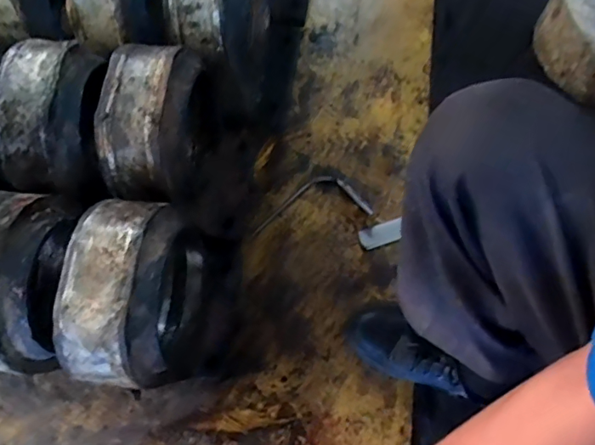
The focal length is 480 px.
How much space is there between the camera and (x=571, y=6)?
2.835 ft

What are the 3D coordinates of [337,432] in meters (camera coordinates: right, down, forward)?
(0.062, 0.332, 0.755)

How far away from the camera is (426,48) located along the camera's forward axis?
1.037 meters

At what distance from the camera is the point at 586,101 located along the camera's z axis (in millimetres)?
956

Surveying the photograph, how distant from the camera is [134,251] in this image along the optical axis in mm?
520

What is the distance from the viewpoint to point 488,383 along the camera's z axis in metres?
0.640

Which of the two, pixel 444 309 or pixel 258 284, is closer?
pixel 444 309

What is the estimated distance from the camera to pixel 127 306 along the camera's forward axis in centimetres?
50.6

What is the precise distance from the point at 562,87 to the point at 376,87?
15.35 inches

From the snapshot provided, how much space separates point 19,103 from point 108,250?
238mm

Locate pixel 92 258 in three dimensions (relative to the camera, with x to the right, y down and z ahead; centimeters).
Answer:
(-22.4, 3.9, 52.1)

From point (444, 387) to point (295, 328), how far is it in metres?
0.251

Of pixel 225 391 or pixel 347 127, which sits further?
pixel 347 127

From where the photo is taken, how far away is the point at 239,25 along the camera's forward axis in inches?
29.82

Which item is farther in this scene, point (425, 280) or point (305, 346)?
point (305, 346)

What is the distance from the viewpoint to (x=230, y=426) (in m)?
0.764

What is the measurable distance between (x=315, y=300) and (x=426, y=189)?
1.419ft

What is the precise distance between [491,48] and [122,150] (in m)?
0.793

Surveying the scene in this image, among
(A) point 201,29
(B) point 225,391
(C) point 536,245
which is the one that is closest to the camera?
(C) point 536,245

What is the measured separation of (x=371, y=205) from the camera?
880 millimetres

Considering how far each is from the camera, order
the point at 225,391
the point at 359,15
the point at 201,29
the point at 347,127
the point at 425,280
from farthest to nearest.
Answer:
1. the point at 359,15
2. the point at 347,127
3. the point at 225,391
4. the point at 201,29
5. the point at 425,280

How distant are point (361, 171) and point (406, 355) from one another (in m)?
0.352

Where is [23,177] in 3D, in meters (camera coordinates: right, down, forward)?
(-0.358, -0.059, 0.625)
